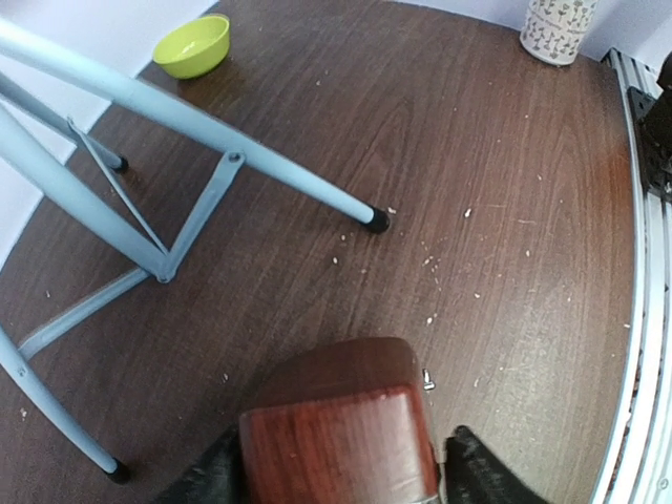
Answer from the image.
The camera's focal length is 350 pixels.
Tell me if the surface at 154,324 is nearer to the camera than 0.5 m. -> Yes.
Depth-wise, which is further back, the surface at 205,216 or the surface at 569,318? -> Of the pair the surface at 205,216 and the surface at 569,318, the one farther out is the surface at 569,318.
how far the surface at 524,432 from the surface at 154,324 -> A string stretched from the surface at 524,432 to the surface at 154,324 would measure 0.320 m.
How much distance separates the camera from the surface at 342,252? -> The range from the camera to the surface at 342,252 is 0.294 m.
Say the depth of the surface at 524,432. -> The surface at 524,432 appears at a camera distance of 0.225 m.
Distance of the surface at 397,67 from the lens? -> In camera coordinates, the surface at 397,67 has a depth of 0.384 m.
